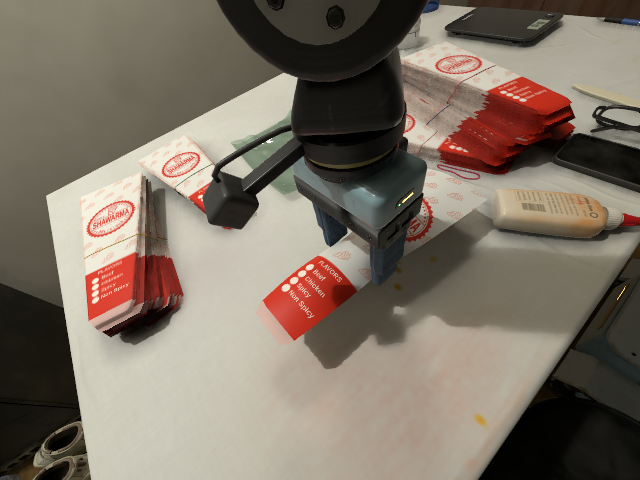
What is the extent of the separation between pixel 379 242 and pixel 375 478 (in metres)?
0.197

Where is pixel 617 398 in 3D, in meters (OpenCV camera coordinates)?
(0.746, 0.397, 0.652)

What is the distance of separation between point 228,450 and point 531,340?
306 millimetres

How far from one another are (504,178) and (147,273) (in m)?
0.511

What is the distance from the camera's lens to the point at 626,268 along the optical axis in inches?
34.31

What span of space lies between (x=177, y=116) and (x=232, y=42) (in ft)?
1.213

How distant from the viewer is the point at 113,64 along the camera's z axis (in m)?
0.864

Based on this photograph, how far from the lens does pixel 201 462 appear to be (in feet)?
0.782

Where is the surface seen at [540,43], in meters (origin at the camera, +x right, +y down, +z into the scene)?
(0.503, -0.448, 0.593)

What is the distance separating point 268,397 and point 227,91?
1238mm

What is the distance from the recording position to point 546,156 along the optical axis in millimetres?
389

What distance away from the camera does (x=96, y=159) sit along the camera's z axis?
97.5 centimetres

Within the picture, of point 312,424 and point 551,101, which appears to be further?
point 551,101

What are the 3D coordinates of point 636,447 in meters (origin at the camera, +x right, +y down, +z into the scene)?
(0.457, 0.299, 0.375)

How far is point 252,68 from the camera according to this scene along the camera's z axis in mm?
1147

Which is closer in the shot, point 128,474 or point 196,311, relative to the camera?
point 128,474

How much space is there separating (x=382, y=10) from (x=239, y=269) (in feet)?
1.063

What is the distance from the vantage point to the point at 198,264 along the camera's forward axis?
1.231 ft

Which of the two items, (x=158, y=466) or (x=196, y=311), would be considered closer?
(x=158, y=466)

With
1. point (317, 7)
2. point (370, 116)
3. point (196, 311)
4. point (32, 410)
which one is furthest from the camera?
point (32, 410)

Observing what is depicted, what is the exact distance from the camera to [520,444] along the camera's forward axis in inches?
15.67

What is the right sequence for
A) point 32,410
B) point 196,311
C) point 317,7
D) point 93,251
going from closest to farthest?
1. point 317,7
2. point 196,311
3. point 93,251
4. point 32,410

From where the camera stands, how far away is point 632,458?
1.213ft
